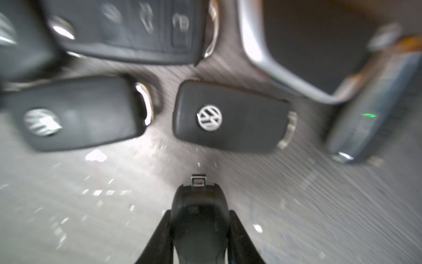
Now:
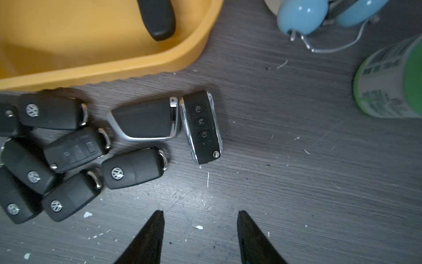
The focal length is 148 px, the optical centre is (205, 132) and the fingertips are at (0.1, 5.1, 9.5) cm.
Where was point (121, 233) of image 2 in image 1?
[146, 201]
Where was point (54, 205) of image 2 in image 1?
[37, 119]
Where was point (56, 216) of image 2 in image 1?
[38, 141]
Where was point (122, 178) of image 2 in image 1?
[214, 130]
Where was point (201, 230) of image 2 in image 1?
[258, 232]
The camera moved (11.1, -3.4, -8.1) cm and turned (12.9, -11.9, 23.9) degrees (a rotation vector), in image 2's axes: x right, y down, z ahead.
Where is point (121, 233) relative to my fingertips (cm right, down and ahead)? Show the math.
In image 1: (146, 201)
Lens distortion: small
Corrected for the turn = (146, 201) rotated by (-12.9, 11.9, -23.9) degrees = (215, 257)
Parallax in x = 215 − 121 = 94 px
Pixels from centre = 215 − 205 = 10 px
Depth = (focal length × move right − pixels from centre × move ahead) ÷ parallax = (148 × 11.1 − 10 × (-8.1)) ÷ 94 = (1642.8 − (-81)) ÷ 94 = 1723.8 ÷ 94 = 18.3 cm
Right of the camera ≈ -10.3 cm
Down from the camera ≈ 11.6 cm
From the fingertips = (right, down, depth) − fingertips = (-10.3, 11.6, 18.3) − (0.1, 5.1, 9.5) = (-10.4, 6.5, 8.8) cm
Between the fingers? no
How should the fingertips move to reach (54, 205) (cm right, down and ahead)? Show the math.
In image 1: (37, 119)
Lens distortion: small
Corrected for the turn = (37, 119) rotated by (-12.9, 11.9, -23.9) degrees = (102, 206)
Parallax in x = 102 − 54 = 48 px
Pixels from centre = 102 − 205 = -103 px
Depth = (focal length × move right − pixels from centre × move ahead) ÷ parallax = (148 × 11.1 − (-103) × (-8.1)) ÷ 48 = (1642.8 − 834.3) ÷ 48 = 808.5 ÷ 48 = 16.8 cm
Right of the camera ≈ -17.2 cm
Down from the camera ≈ 7.7 cm
From the fingertips = (right, down, depth) − fingertips = (-17.2, 7.7, 16.8) − (0.1, 5.1, 9.5) = (-17.3, 2.6, 7.3) cm
Between the fingers? no
